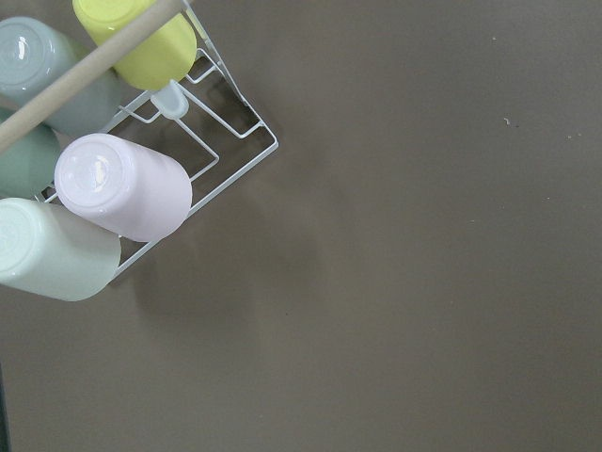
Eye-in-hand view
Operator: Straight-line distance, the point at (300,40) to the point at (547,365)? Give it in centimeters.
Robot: 39.6 centimetres
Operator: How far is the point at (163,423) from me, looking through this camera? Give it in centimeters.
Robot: 42.1 centimetres
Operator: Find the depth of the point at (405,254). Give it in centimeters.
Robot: 42.0 centimetres
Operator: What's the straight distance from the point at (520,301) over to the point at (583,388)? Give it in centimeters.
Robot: 9.2 centimetres
